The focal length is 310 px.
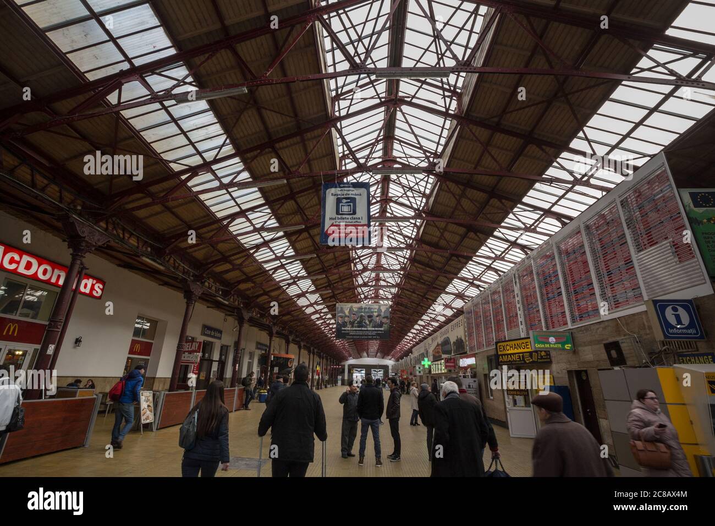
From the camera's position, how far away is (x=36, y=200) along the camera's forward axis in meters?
9.48

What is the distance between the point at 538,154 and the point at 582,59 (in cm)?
348

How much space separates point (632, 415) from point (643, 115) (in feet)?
29.1

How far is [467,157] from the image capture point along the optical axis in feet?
40.6

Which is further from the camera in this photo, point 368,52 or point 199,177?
point 199,177

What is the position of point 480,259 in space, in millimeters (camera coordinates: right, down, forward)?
(7966, -196, 19797)

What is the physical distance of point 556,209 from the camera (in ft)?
44.0

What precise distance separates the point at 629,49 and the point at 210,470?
1210cm

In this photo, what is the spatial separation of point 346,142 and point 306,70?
324cm

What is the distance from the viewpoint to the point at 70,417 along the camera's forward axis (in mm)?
7754

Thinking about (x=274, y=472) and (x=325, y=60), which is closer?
(x=274, y=472)

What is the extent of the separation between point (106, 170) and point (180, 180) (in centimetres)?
209

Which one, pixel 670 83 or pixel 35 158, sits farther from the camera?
pixel 35 158

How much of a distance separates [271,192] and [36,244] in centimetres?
857

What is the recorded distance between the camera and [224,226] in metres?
13.7

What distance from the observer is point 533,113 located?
32.1ft

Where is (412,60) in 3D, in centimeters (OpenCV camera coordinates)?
(188, -691, 1041)

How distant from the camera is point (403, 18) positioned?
901 cm

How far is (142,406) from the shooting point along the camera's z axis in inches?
406

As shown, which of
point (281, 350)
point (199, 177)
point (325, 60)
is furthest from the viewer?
point (281, 350)

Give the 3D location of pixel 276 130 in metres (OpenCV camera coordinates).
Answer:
(-2.77, -4.57, 10.52)

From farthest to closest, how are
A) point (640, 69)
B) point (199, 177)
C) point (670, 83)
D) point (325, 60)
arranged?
point (199, 177) > point (325, 60) > point (640, 69) > point (670, 83)

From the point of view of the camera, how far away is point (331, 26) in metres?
8.73
